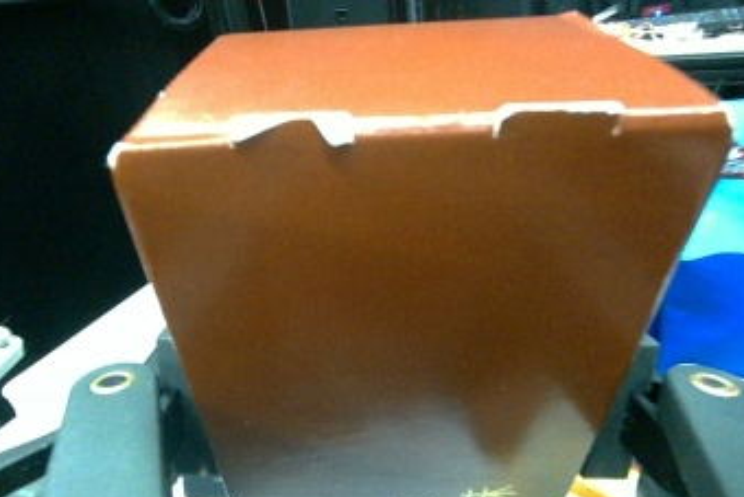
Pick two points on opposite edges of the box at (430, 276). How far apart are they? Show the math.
Actual span ≈ 5.8 cm
Edges: (156, 290), (672, 264)
Span in pixels = sqrt((672 - 156)^2 + (290 - 264)^2) = 517 px
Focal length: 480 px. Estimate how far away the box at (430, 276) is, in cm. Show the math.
Distance from the camera = focal length * actual span / span in pixels = 480 * 5.8 / 517 = 5.4 cm
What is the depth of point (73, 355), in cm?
38.1
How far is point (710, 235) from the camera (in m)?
0.164
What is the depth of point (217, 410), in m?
0.068
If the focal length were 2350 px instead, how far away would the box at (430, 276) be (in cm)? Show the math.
Distance from the camera = focal length * actual span / span in pixels = 2350 * 5.8 / 517 = 26.4 cm
